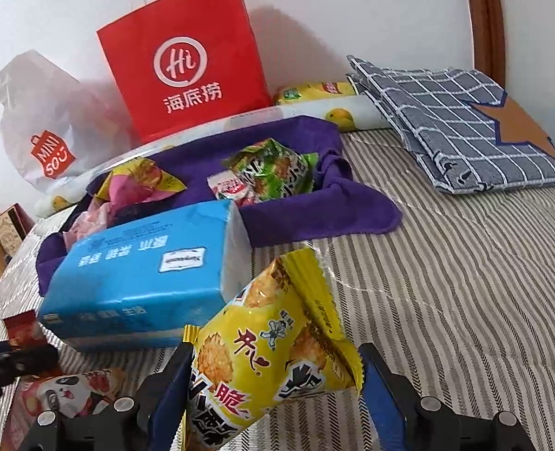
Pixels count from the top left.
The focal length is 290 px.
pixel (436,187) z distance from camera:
26.0 centimetres.
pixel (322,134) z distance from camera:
33.4 centimetres.
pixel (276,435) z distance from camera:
11.8 centimetres.
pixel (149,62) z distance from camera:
36.2 centimetres.
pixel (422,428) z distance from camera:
5.6 centimetres.
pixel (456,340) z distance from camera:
13.8 centimetres.
